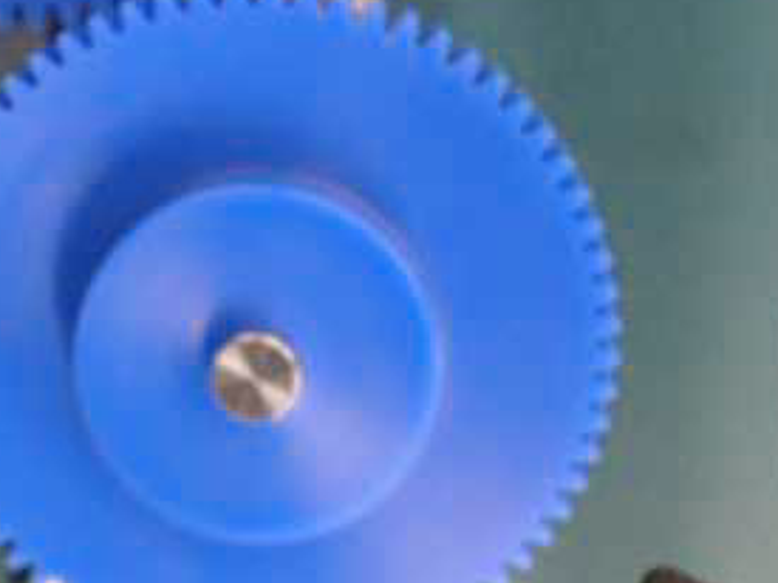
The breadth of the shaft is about 12mm.
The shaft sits 245mm from the camera.
